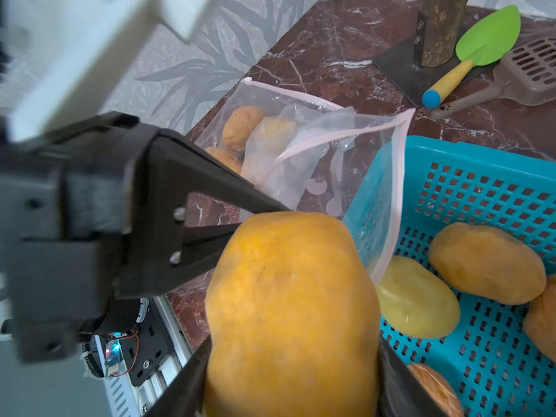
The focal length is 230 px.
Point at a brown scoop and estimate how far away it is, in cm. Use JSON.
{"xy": [542, 71], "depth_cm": 30.4}
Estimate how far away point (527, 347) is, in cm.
22.7
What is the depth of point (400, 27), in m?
0.452
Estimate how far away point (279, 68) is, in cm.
52.2
